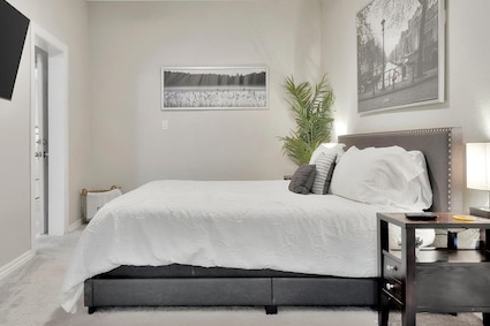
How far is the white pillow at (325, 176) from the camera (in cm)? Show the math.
Endpoints: (327, 152), (316, 194)
Actual size ≈ 33.8 cm
Apparent size = √((327 - 316)² + (194 - 152)²) = 43 px
Focal length ≈ 370 px
Depth = focal length × actual size / apparent size = 370 × 33.8 / 43 = 290.8 cm
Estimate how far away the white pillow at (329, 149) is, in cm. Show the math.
Endpoints: (311, 154), (344, 150)
Actual size ≈ 30.7 cm
Apparent size = √((344 - 311)² + (154 - 150)²) = 33 px
Depth = focal length × actual size / apparent size = 370 × 30.7 / 33 = 344.2 cm
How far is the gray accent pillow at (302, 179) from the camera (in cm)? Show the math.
Endpoints: (306, 164), (298, 194)
Actual size ≈ 24.1 cm
Apparent size = √((306 - 298)² + (194 - 164)²) = 31 px
Depth = focal length × actual size / apparent size = 370 × 24.1 / 31 = 287.6 cm
